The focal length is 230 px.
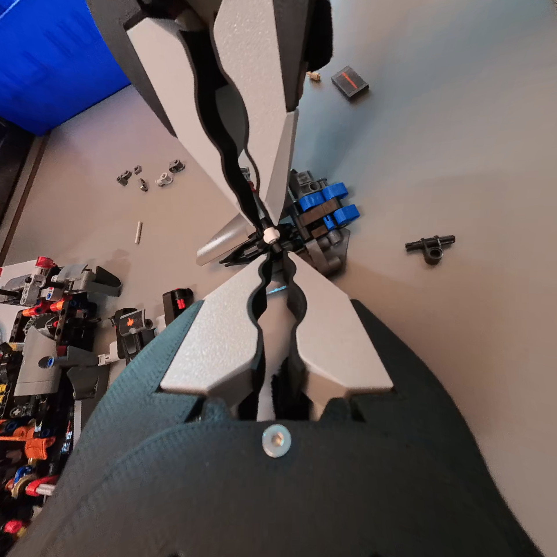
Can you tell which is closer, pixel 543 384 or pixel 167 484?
pixel 167 484

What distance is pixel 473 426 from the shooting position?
107 millimetres

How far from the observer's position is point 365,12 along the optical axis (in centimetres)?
20.4

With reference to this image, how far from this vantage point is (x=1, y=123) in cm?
36.3

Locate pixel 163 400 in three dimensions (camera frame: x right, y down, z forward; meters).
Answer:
(-0.030, 0.031, 0.060)

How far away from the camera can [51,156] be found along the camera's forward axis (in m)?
0.354

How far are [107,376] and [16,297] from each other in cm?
12.3

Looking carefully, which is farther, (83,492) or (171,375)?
(171,375)

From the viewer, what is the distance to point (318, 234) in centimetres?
14.7

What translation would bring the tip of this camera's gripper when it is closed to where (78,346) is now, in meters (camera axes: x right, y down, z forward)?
(-0.171, 0.073, 0.047)

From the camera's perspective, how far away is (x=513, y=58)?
0.483 feet

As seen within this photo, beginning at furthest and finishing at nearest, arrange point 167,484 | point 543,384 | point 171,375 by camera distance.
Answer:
point 543,384 → point 171,375 → point 167,484

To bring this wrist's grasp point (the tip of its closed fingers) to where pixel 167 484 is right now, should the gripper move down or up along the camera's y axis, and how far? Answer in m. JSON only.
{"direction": "down", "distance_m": 0.054}

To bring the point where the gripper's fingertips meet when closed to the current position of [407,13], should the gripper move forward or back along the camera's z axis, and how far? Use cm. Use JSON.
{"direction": "forward", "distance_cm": 3.6}

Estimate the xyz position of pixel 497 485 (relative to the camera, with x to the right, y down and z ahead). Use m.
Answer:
(0.093, 0.088, 0.099)

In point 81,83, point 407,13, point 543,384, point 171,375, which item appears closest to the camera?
point 171,375

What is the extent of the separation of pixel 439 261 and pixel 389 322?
4.4cm

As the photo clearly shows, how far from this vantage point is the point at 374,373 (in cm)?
6.7

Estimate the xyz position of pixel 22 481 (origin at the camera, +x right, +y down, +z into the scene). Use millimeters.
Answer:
(-175, 138, 160)

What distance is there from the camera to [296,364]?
2.86 inches

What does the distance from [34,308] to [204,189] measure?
191 mm

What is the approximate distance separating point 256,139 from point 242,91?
18mm

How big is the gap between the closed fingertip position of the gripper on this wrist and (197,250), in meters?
0.083

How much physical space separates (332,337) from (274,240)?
0.272ft

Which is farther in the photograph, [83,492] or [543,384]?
[543,384]

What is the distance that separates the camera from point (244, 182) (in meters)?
0.139

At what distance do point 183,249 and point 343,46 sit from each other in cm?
22.4
